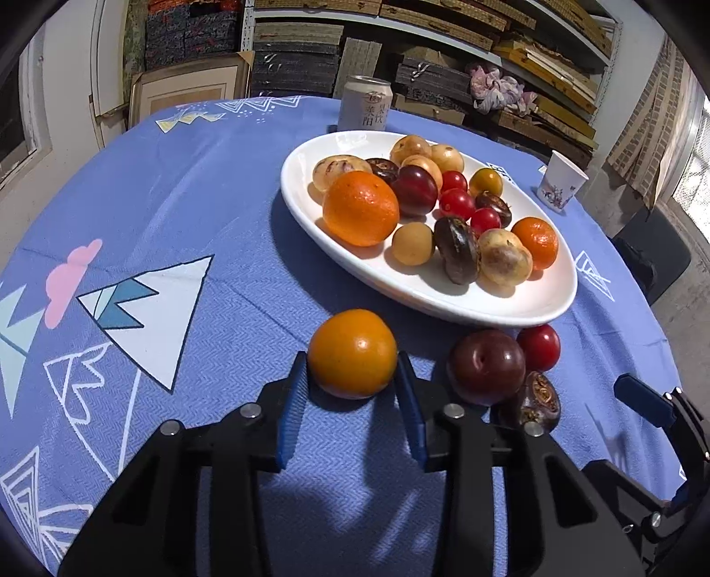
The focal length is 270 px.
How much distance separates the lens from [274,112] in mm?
365

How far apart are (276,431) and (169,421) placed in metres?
0.04

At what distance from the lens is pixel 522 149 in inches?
42.11

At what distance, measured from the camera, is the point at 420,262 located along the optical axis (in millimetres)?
161

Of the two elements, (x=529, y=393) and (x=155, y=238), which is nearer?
(x=529, y=393)

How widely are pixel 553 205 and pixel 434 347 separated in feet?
1.22

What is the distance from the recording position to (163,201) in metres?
0.19

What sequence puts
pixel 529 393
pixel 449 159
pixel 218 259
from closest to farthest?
pixel 529 393 → pixel 218 259 → pixel 449 159

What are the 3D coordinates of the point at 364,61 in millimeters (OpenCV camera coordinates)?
(64, -1041, 900)

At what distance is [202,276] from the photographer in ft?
0.49

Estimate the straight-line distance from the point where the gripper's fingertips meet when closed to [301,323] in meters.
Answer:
0.03

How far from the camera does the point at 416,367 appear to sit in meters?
0.14

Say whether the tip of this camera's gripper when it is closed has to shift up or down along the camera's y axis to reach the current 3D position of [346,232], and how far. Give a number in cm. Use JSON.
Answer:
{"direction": "up", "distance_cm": 6.9}

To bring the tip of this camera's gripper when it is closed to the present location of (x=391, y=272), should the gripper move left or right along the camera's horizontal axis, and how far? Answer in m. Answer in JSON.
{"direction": "right", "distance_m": 0.025}

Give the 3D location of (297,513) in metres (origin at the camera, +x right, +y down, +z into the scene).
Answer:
(-0.022, 0.092, 0.084)

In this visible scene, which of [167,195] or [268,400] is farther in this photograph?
[167,195]

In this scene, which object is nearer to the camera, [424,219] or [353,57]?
[424,219]

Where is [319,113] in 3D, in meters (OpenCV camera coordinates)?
(-0.050, -0.288, 0.372)

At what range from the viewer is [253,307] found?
0.14 metres

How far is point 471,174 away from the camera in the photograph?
0.28 m

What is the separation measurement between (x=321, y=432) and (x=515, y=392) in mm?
94

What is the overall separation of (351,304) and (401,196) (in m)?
0.09

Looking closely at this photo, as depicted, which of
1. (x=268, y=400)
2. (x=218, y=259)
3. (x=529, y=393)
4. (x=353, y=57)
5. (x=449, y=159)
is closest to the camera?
(x=268, y=400)

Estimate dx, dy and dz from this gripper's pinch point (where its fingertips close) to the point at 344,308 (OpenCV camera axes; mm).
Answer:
(-3, -26, 23)

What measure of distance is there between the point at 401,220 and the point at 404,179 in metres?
0.03

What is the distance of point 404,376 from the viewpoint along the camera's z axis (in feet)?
0.33

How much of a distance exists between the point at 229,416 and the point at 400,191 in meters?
0.18
